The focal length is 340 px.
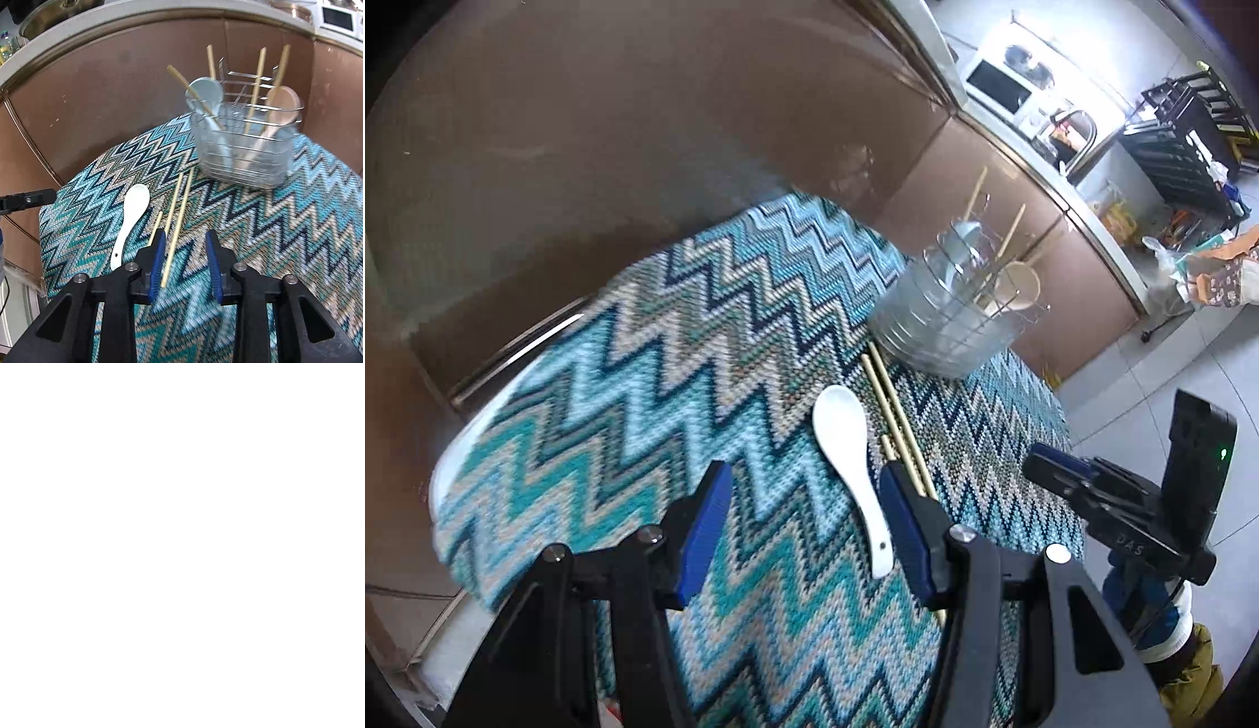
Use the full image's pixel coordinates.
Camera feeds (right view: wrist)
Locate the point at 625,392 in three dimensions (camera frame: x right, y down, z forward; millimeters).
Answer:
(-107, 9, 182)

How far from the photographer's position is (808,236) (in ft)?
1.256

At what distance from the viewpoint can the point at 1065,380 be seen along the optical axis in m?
0.996

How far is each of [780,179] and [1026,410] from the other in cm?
45.2

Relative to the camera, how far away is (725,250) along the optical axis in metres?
0.293

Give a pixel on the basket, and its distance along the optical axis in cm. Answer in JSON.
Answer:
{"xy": [947, 325], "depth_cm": 27.9}

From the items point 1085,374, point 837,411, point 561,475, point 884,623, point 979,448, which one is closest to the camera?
point 561,475

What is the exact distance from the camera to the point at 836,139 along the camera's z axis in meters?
0.394

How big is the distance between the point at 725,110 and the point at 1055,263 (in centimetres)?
105.2

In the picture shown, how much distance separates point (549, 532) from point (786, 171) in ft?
1.401

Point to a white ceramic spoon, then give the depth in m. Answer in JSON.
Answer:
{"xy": [846, 437], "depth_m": 0.232}

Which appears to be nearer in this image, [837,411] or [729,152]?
[837,411]

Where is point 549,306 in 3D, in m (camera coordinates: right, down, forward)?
(-0.200, -0.055, 0.207)

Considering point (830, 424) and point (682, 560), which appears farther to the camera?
point (830, 424)

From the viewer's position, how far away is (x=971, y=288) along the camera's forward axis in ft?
0.812

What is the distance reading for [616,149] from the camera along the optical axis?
0.159 metres

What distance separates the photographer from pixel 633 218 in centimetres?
22.7

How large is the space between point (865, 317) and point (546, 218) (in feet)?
0.957

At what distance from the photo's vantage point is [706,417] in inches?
7.91

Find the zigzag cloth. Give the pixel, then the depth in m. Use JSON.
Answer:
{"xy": [634, 392], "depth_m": 0.186}
